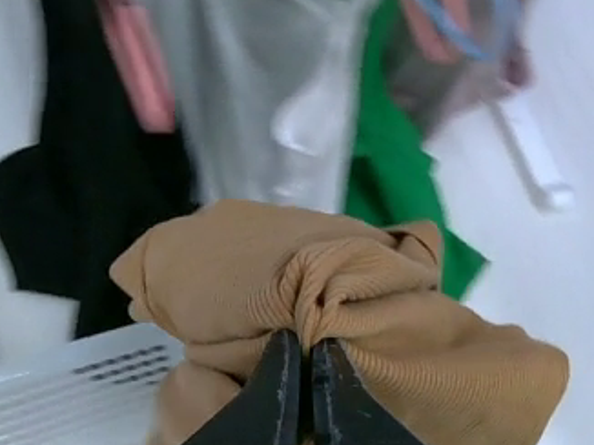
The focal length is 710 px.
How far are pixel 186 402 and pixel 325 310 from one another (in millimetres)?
34

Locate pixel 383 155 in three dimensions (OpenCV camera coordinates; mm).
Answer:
(70, -53, 576)

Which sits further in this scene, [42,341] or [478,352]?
[42,341]

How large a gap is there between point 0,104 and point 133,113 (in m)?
0.309

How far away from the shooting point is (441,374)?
0.138 meters

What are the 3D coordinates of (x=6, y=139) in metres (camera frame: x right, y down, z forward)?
(-0.255, -0.072, 0.636)

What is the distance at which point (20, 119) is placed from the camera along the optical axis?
647 mm

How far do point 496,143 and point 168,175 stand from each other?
345 millimetres

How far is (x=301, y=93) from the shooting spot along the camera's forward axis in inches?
16.38

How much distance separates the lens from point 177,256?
0.498ft

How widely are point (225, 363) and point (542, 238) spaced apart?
558 mm

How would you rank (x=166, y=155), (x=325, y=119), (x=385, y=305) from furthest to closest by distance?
(x=166, y=155) → (x=325, y=119) → (x=385, y=305)

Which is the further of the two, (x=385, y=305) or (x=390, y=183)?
(x=390, y=183)

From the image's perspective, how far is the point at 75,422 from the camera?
1.629 ft

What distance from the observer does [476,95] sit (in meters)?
0.561

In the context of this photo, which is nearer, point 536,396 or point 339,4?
point 536,396

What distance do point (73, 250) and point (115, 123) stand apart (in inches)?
7.31

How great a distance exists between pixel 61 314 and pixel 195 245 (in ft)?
1.471

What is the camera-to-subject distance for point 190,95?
1.826 feet

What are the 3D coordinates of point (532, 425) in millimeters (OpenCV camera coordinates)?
(49, 42, 142)

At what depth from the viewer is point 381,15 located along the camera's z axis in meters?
0.377

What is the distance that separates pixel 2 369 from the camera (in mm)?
432

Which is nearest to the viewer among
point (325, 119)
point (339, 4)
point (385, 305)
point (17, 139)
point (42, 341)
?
point (385, 305)
